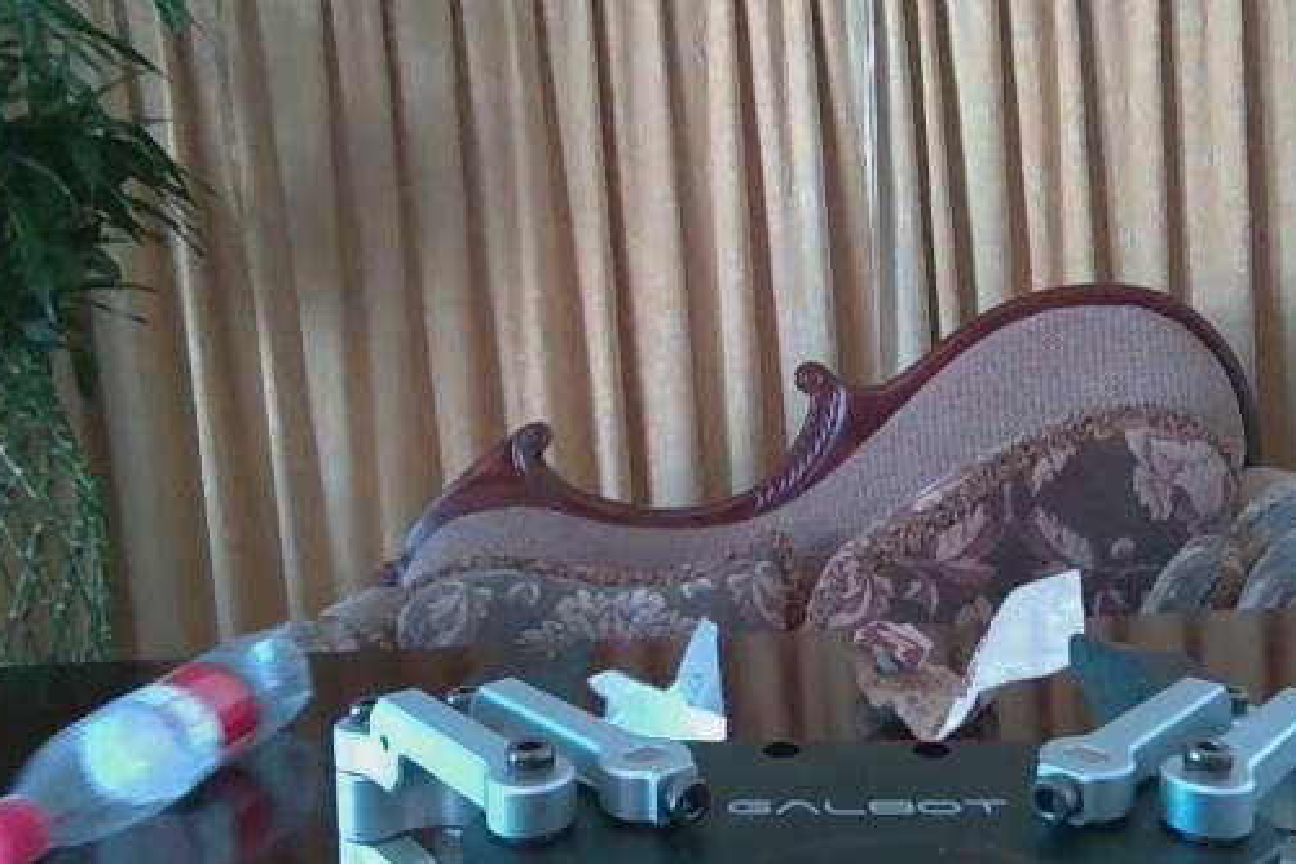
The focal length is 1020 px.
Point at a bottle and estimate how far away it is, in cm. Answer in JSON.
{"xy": [135, 748], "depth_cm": 51.3}
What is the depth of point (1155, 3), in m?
2.362
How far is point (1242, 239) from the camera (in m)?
2.370
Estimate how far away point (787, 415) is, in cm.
247.0
